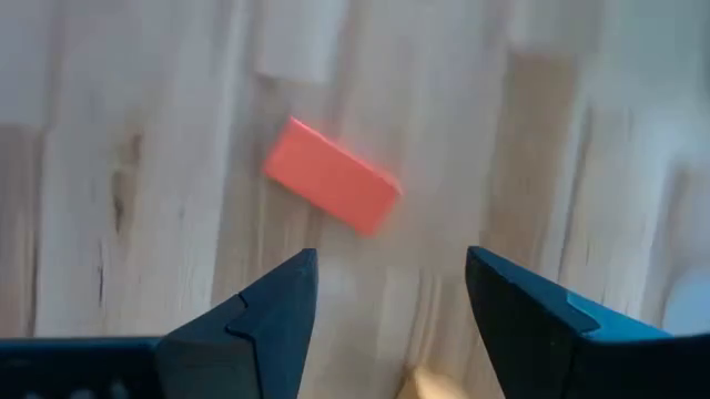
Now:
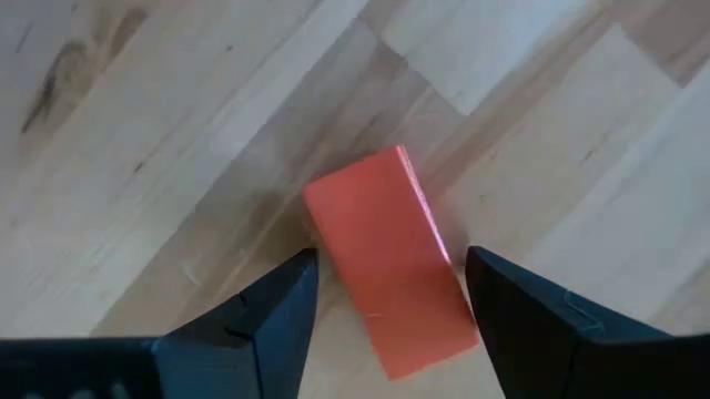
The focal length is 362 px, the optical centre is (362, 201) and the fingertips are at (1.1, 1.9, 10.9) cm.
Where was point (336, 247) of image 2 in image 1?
[305, 188]
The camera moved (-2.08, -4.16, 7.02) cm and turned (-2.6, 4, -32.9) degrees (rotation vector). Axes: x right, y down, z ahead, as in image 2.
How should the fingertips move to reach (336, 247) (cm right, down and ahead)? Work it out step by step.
Match in image 1: (305, 188)
Lens distortion: small
Corrected for the turn = (305, 188) rotated by (2.6, -4, 32.9) degrees = (301, 136)
Parallax in y = 136 - 247 = -111 px
Pixels from centre = 136 - 201 = -65 px
Depth = (focal length * move down - pixels from centre * move ahead) / parallax = (362 * (-4.16) - (-65) * 7.02) / (-111) = (-1505.92 - (-456.3)) / (-111) = -1049.62 / (-111) = 9.5 cm
Right of the camera = (x - centre x) * depth / focal length = (336 - 362) * 9.5 / 362 = -0.7 cm
Down from the camera = (y - centre y) * depth / focal length = (247 - 201) * 9.5 / 362 = 1.2 cm
From the fingertips = (right, down, depth) - fingertips = (-0.7, 1.2, 9.5) - (1.1, 1.9, 10.9) = (-1.8, -0.7, -1.4) cm
Between the fingers? maybe
